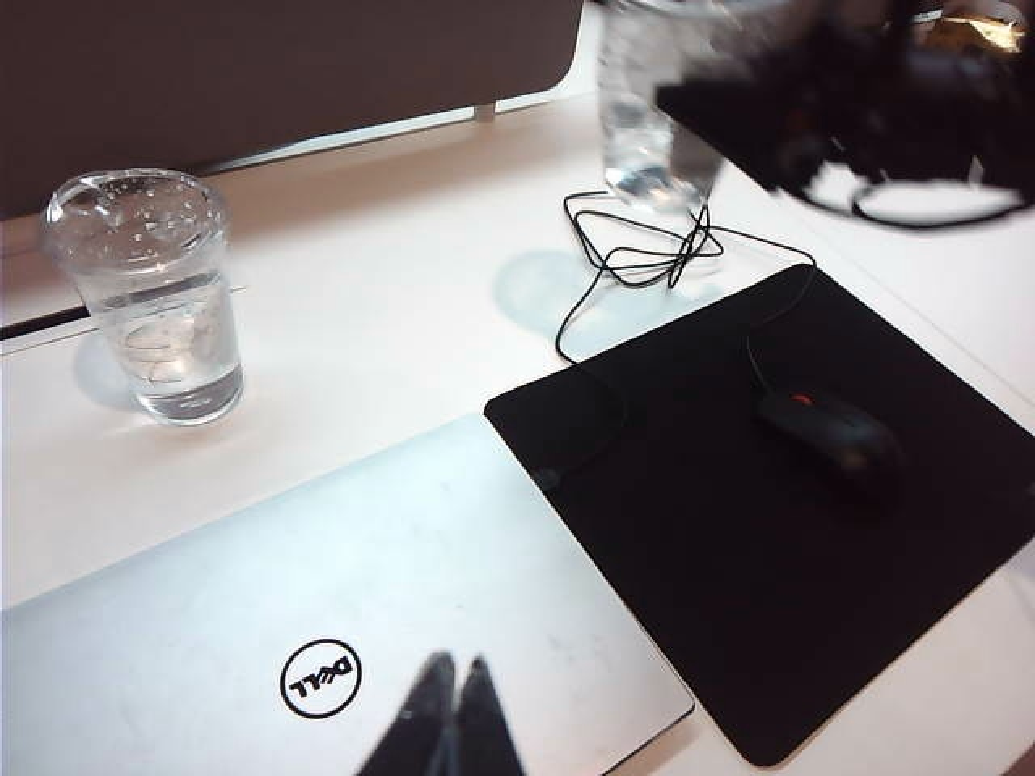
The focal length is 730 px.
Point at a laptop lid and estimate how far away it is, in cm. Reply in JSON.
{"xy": [196, 613], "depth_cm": 39.5}
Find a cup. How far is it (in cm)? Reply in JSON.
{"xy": [641, 97], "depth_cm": 38.9}
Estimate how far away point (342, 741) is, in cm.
36.3
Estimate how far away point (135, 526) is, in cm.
44.4
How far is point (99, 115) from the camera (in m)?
0.572
